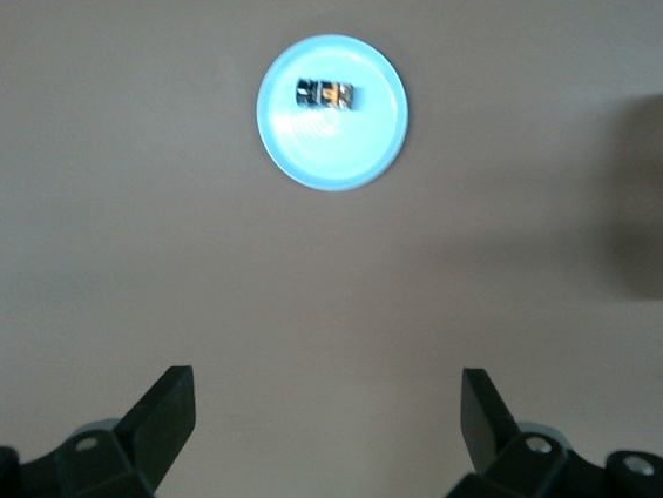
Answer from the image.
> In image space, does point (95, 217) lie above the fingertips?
Yes.
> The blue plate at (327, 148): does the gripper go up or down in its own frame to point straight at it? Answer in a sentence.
To aim directly at the blue plate at (327, 148), the end effector must shift, in its own frame, up.
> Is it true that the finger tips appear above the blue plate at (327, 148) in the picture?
No.
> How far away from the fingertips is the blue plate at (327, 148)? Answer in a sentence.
The blue plate lies roughly 444 millimetres from the fingertips.
